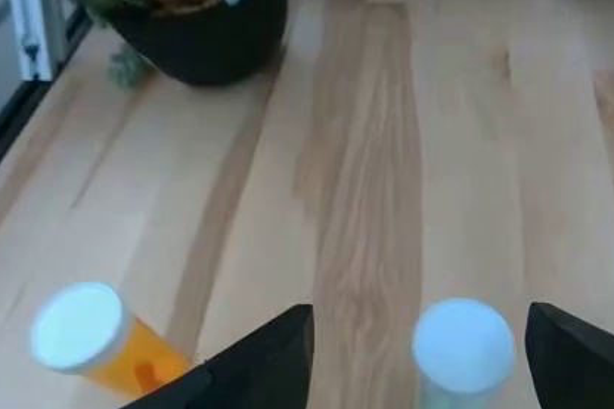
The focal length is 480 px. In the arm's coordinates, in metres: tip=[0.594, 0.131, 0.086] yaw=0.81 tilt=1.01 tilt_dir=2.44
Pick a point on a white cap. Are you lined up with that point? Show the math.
White cap: pixel (462, 349)
Spot straight below the gripper: (426, 355)
Error right in the image ≈ 0.009 m
Error up in the image ≈ 0.000 m
Image right, in the arm's axes = (cos(yaw), sin(yaw)) = (cos(0.81), sin(0.81)) = (0.689, 0.724)
Image up, in the arm's axes = (-sin(yaw), cos(yaw)) = (-0.724, 0.689)
Move = error right × image right + error up × image up = 0.009 × (0.689, 0.724) + 0.000 × (-0.724, 0.689) = (0.006, 0.007) m
Goal = tip + move = (0.594, 0.131) + (0.006, 0.007) = (0.600, 0.138) m
Length of the move = √(0.006² + 0.007²) = 0.009 m
Lined up (within 0.02 m)? 0.009 < 0.02, so yes
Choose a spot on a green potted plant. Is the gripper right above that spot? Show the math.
Green potted plant: pixel (199, 24)
Spot straight below the gripper: (426, 355)
Error right in the image ≈ -0.098 m
Error up in the image ≈ 0.168 m
Image right, in the arm's axes = (cos(yaw), sin(yaw)) = (cos(0.81), sin(0.81)) = (0.689, 0.724)
Image up, in the arm's axes = (-sin(yaw), cos(yaw)) = (-0.724, 0.689)
Move = error right × image right + error up × image up = -0.098 × (0.689, 0.724) + 0.168 × (-0.724, 0.689) = (-0.189, 0.045) m
Goal = tip + move = (0.594, 0.131) + (-0.189, 0.045) = (0.405, 0.176) m
Length of the move = √((-0.189)² + 0.045²) = 0.194 m
Lined up (within 0.02 m)? 0.194 ≥ 0.02, so no
